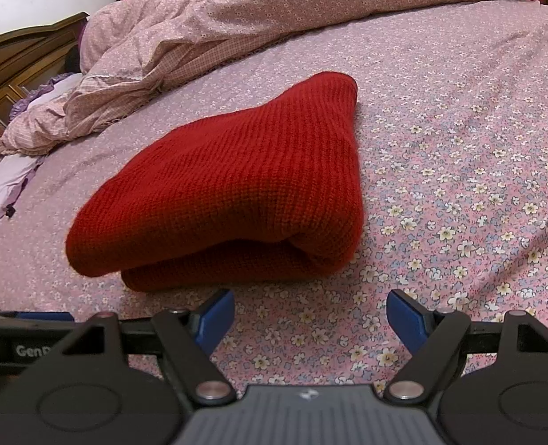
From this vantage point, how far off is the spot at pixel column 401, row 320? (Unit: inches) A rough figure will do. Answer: About 4 inches
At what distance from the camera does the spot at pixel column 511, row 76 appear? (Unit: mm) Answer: About 292 millimetres
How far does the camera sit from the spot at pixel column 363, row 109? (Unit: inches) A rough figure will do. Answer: About 14 inches
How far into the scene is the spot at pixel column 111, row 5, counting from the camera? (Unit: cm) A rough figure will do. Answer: About 113 centimetres
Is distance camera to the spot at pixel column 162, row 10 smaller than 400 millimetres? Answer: No
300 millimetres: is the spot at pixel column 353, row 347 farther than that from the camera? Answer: No
